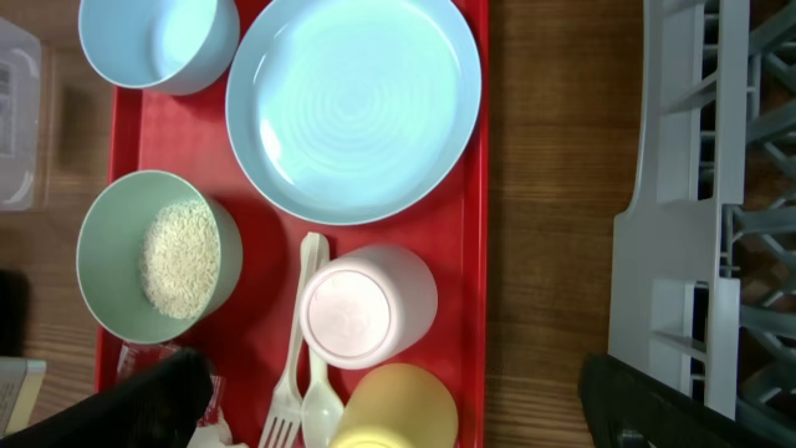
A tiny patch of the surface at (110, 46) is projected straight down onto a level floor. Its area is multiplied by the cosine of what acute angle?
72 degrees.

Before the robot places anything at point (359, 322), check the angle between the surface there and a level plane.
3 degrees.

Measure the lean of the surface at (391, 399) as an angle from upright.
6 degrees.

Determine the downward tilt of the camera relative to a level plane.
78 degrees.

